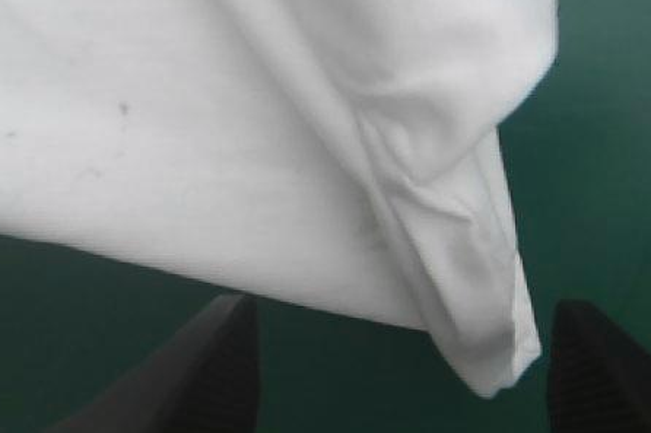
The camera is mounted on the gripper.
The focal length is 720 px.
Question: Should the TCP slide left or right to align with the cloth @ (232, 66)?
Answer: left

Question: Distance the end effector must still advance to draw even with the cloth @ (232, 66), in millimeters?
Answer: 60

